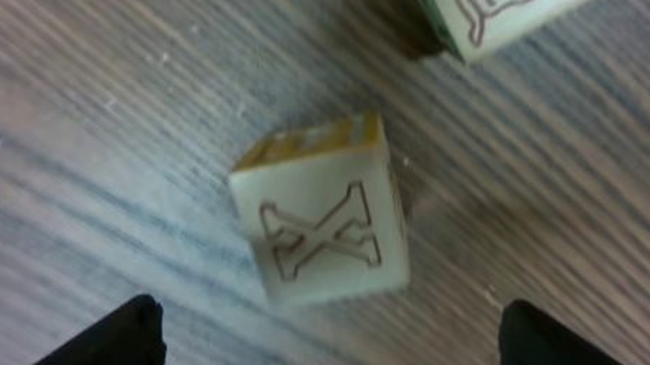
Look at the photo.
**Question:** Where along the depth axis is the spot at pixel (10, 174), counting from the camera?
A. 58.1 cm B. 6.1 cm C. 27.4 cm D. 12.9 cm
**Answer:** D

